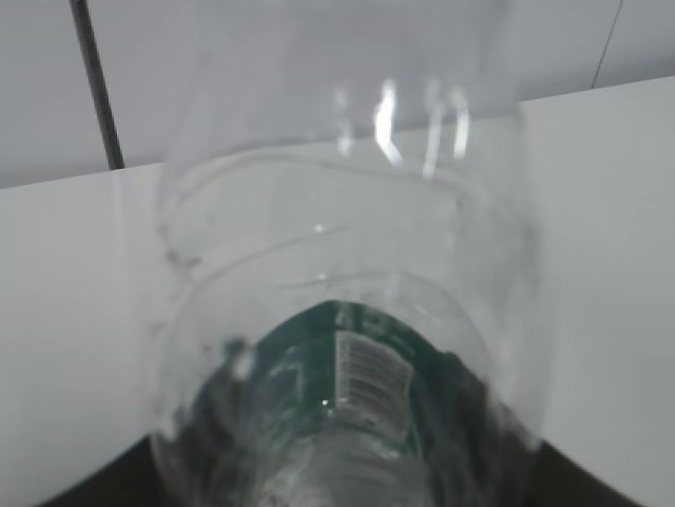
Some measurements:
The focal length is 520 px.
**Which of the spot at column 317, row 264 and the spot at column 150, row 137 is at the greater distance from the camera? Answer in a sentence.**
The spot at column 150, row 137 is farther.

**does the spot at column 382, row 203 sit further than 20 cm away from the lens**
Yes.

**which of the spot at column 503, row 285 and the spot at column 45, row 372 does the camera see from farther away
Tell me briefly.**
The spot at column 503, row 285.

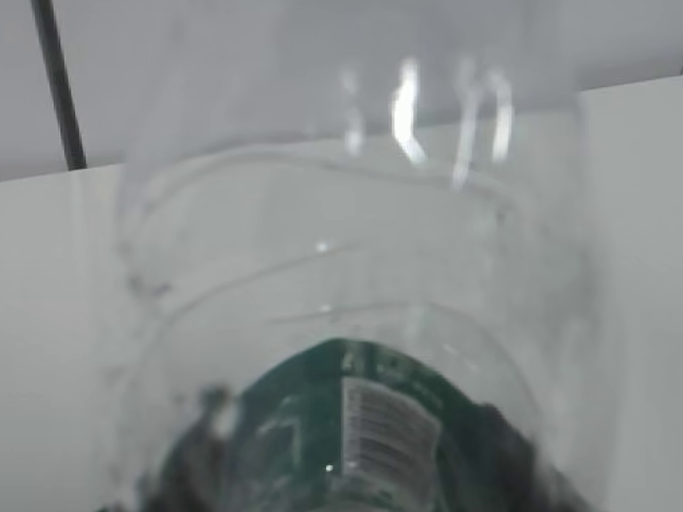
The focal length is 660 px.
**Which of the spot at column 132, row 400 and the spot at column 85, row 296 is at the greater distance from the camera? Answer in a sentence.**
The spot at column 85, row 296 is farther.

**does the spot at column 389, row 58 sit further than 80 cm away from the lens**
No.

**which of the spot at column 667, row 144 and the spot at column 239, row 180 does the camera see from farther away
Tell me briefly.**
The spot at column 667, row 144.

